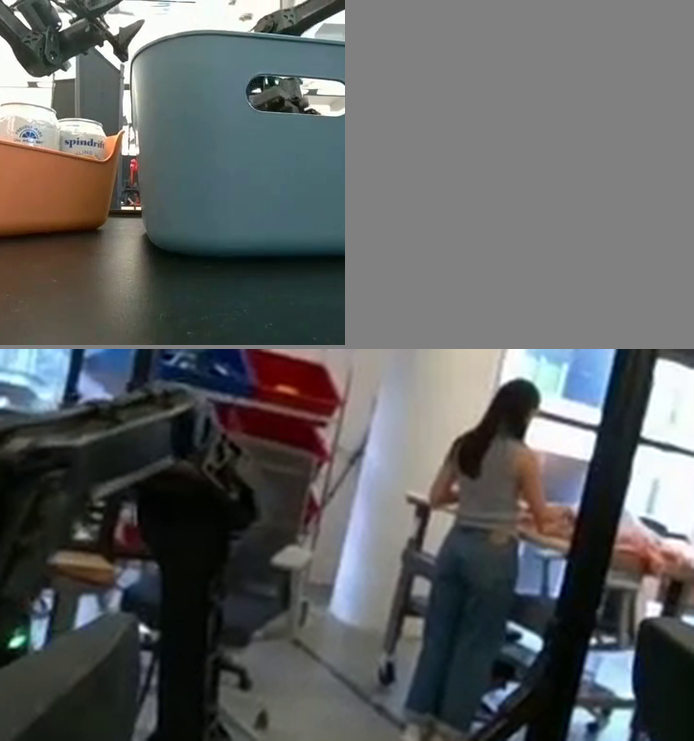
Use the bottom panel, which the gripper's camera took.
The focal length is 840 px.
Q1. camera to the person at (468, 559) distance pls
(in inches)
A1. Depth: 133.9 in.

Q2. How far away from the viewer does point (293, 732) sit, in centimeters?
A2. Roughly 323.1 cm from the viewpoint.

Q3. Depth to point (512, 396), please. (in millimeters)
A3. Point (512, 396) sits about 3383 mm away.

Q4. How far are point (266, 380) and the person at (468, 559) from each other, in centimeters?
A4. ~123.5 cm

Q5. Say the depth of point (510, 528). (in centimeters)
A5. Around 335.8 cm.

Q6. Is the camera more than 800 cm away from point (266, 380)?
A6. no

